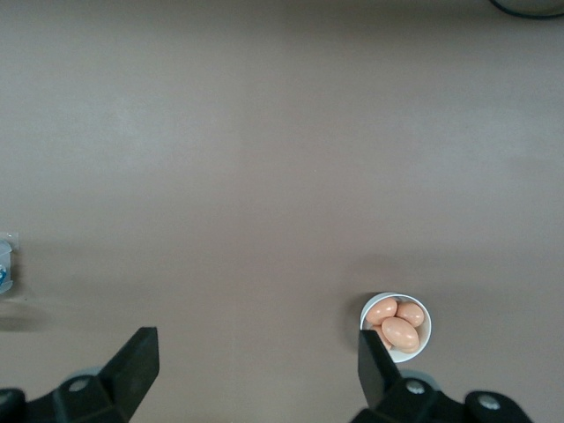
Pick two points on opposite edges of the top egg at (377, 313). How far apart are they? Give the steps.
True span ≈ 5.6 cm
Opposite edges: (368, 320), (395, 302)
Apparent span = sqrt((395 - 368)^2 + (320 - 302)^2) = 32 px
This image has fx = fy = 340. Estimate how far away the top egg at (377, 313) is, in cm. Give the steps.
Distance = focal length * true span / apparent span = 340 * 5.6 / 32 = 59.5 cm
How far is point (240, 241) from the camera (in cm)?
58.7
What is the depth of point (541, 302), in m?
0.610
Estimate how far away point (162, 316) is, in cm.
60.0
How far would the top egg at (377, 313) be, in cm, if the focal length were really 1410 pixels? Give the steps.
Distance = focal length * true span / apparent span = 1410 * 5.6 / 32 = 246.7 cm
